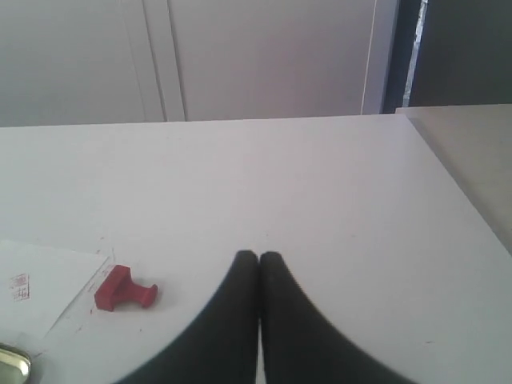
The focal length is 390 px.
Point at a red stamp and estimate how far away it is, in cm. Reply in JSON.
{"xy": [124, 290], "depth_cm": 38.4}
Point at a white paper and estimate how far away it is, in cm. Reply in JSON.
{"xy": [40, 280], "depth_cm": 40.9}
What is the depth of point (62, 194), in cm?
53.5
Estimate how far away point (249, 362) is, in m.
0.071
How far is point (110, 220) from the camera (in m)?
0.484
